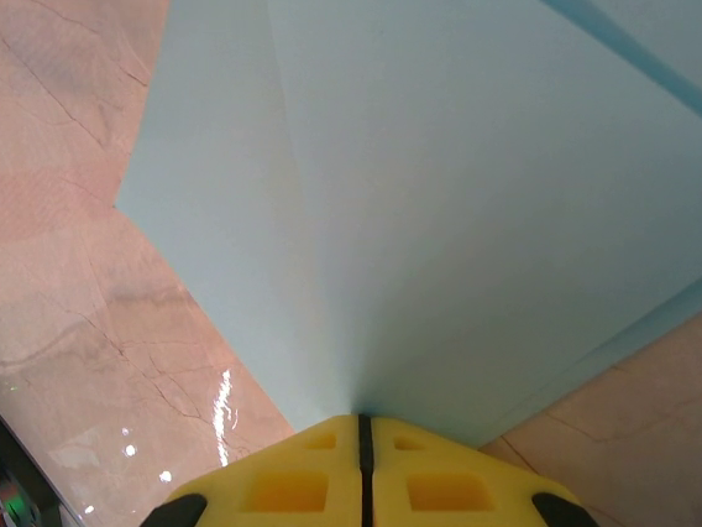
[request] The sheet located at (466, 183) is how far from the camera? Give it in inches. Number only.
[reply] 2.6
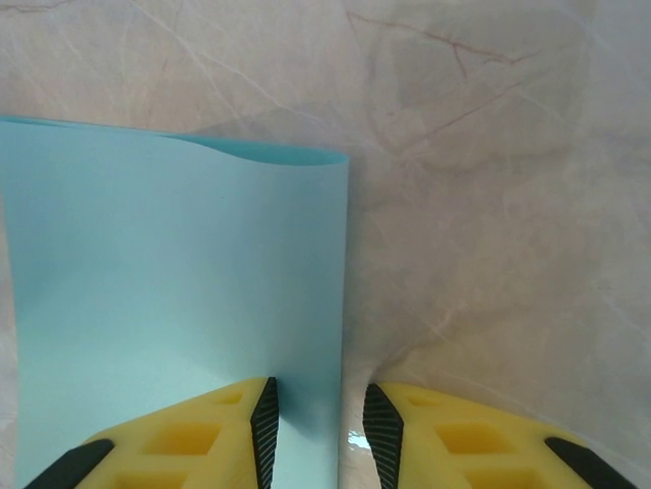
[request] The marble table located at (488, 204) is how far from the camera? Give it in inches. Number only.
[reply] 2.7
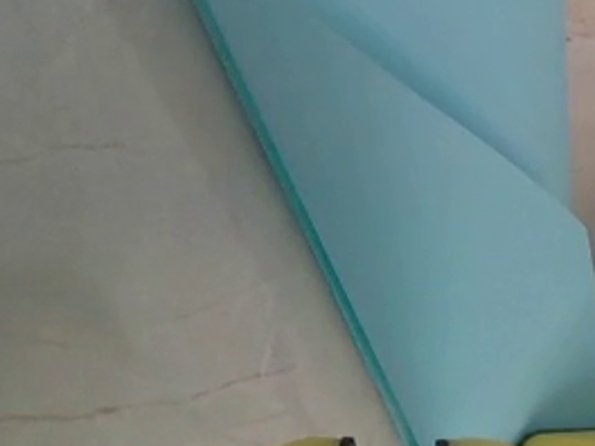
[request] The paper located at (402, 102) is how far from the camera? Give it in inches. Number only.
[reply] 5.2
